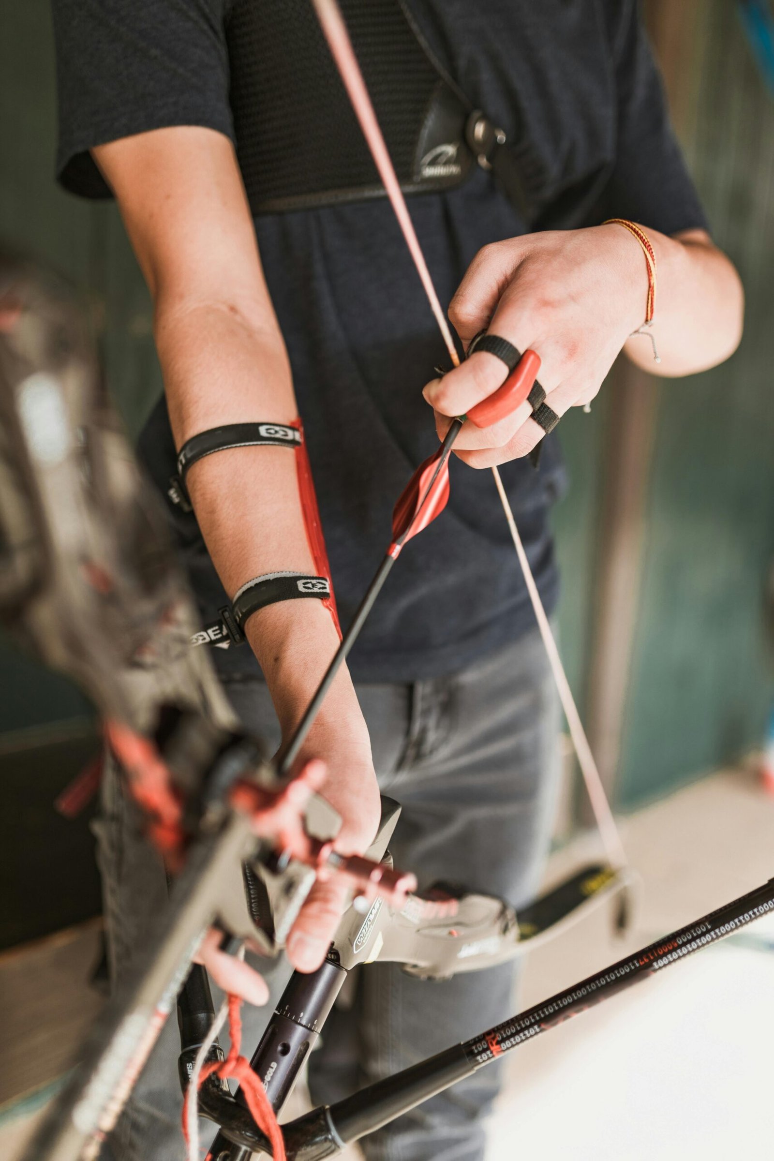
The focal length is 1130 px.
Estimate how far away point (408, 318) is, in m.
0.639
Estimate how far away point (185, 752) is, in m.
0.361
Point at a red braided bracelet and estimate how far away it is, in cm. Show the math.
Position in the image: (650, 276)
Opposite edges: (632, 222), (658, 361)
Apparent size = sqrt((658 - 632)^2 + (361 - 222)^2) = 141 px
Physical size ≈ 6.5 cm
Depth = focal length * physical size / apparent size = 1130 * 6.5 / 141 = 52.1 cm
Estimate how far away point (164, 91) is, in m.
0.519
